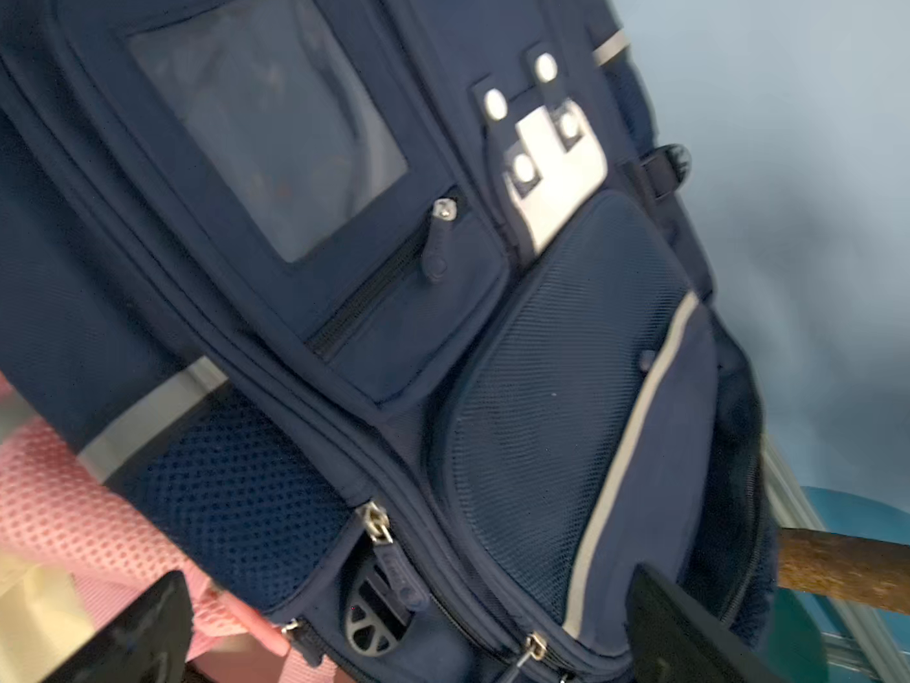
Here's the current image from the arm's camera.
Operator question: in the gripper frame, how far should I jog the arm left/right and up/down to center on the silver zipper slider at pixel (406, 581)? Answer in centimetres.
Left by 0.2 cm / down by 6.0 cm
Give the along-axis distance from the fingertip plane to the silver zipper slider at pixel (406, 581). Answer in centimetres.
~3.3 cm
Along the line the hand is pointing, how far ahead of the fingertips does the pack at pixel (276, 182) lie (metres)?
~0.095 m
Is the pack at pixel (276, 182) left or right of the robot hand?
Left
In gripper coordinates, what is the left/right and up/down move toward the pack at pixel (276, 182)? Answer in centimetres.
Left by 4.8 cm / up by 5.5 cm
